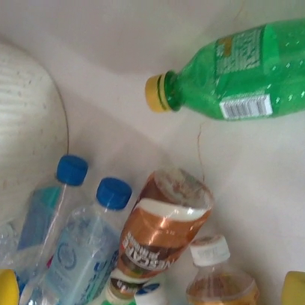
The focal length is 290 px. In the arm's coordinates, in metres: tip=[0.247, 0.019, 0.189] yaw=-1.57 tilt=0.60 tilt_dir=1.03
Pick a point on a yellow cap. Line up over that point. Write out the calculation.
Yellow cap: at (153, 93)
Spot straight below the gripper: (255, 189)
Gap right in the image ≈ -0.074 m
Gap up in the image ≈ 0.076 m
Image right, in the arm's axes = (cos(yaw), sin(yaw)) = (cos(-1.57), sin(-1.57)) = (0.001, -1.000)
Image up, in the arm's axes = (-sin(yaw), cos(yaw)) = (1.000, 0.001)
Move = gap right * image right + gap up * image up = -0.074 * (0.001, -1.000) + 0.076 * (1.000, 0.001) = (0.076, 0.074) m
New position = tip + move = (0.247, 0.019) + (0.076, 0.074) = (0.323, 0.093) m
Length of the move = sqrt(0.076^2 + 0.074^2) = 0.106 m
Already lined up (within 0.02 m)? 0.106 >= 0.02, so no
